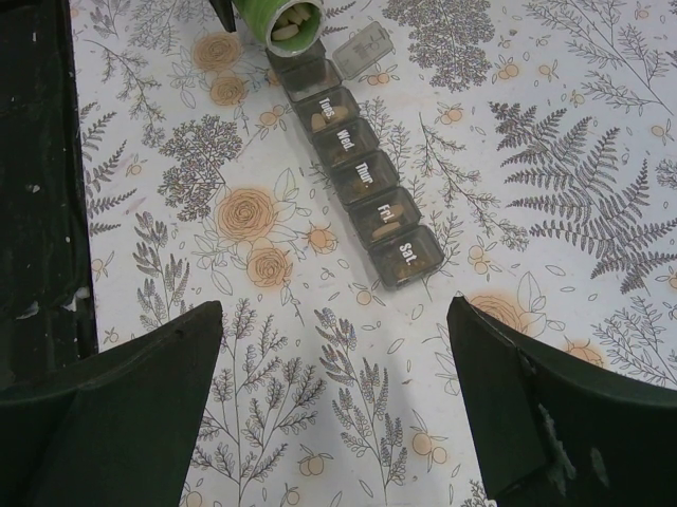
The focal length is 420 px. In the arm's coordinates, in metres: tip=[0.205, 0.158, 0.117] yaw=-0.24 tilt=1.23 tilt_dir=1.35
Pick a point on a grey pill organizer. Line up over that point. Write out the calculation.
Grey pill organizer: at (405, 252)
Going straight down, the gripper lands at: (343, 351)
Error right in the picture ~ 0.036 m
Error up in the picture ~ 0.053 m
Picture right, in the arm's axes = (cos(yaw), sin(yaw)) = (cos(-0.24), sin(-0.24)) = (0.971, -0.238)
Picture up, in the arm's axes = (-sin(yaw), cos(yaw)) = (0.238, 0.971)
Move = error right * picture right + error up * picture up = 0.036 * (0.971, -0.238) + 0.053 * (0.238, 0.971) = (0.048, 0.043) m
Goal = tip + move = (0.205, 0.158) + (0.048, 0.043) = (0.253, 0.201) m
Distance to move = sqrt(0.048**2 + 0.043**2) = 0.064 m
Lined up before the move (within 0.02 m)? 0.064 >= 0.02, so no
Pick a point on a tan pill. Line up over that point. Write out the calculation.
Tan pill: at (288, 32)
Going straight down, the gripper lands at: (343, 351)
Error right in the picture ~ -0.035 m
Error up in the picture ~ 0.195 m
Picture right, in the arm's axes = (cos(yaw), sin(yaw)) = (cos(-0.24), sin(-0.24)) = (0.971, -0.238)
Picture up, in the arm's axes = (-sin(yaw), cos(yaw)) = (0.238, 0.971)
Move = error right * picture right + error up * picture up = -0.035 * (0.971, -0.238) + 0.195 * (0.238, 0.971) = (0.012, 0.198) m
Goal = tip + move = (0.205, 0.158) + (0.012, 0.198) = (0.217, 0.356) m
Distance to move = sqrt(0.012**2 + 0.198**2) = 0.198 m
Lined up before the move (within 0.02 m)? 0.198 >= 0.02, so no
